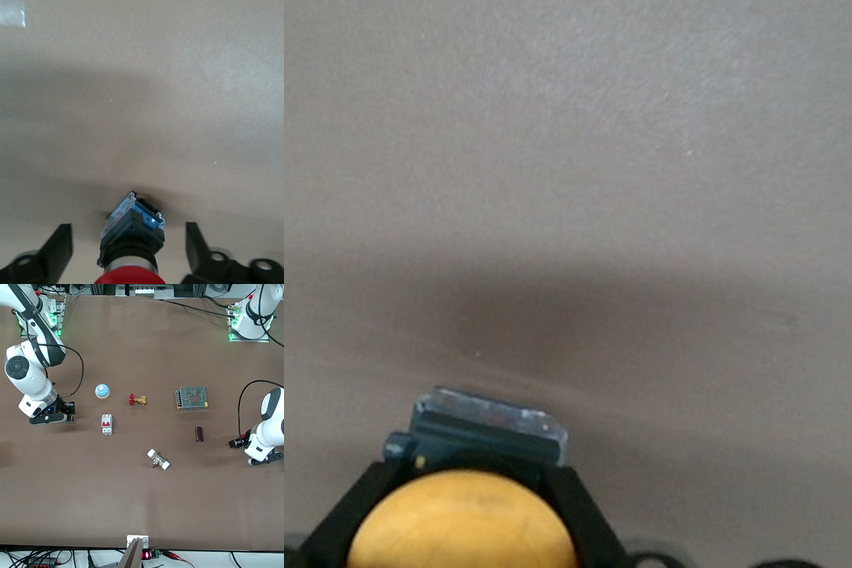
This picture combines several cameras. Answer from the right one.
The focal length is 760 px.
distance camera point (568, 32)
205 mm.
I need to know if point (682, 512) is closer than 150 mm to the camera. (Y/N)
N.
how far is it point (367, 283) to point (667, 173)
91 mm.
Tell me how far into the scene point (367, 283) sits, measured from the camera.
217 mm.
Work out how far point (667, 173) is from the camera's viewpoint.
209 mm.
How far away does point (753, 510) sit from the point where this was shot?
222 mm.
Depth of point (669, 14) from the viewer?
203 mm.
